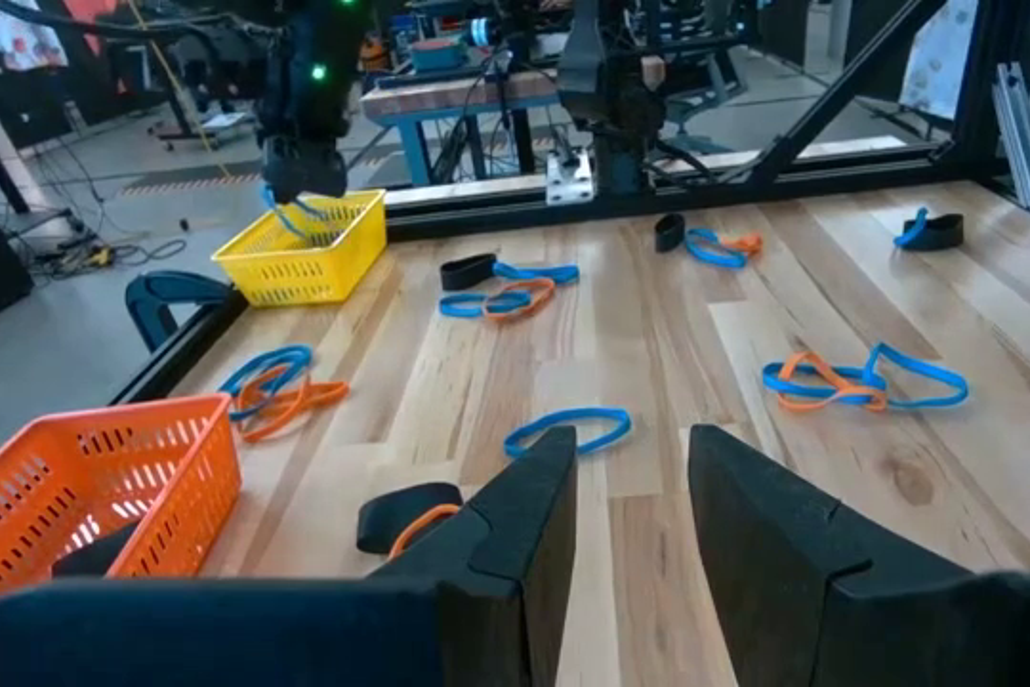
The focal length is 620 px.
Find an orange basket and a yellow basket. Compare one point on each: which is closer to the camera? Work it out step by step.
Orange basket: pixel (98, 468), depth ≈ 35.1 cm
Yellow basket: pixel (288, 270), depth ≈ 53.3 cm
Comparison: 35.1 < 53.3
Closer to the camera: orange basket
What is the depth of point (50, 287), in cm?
305.1
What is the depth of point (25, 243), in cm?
339.5
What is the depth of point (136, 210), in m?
3.916
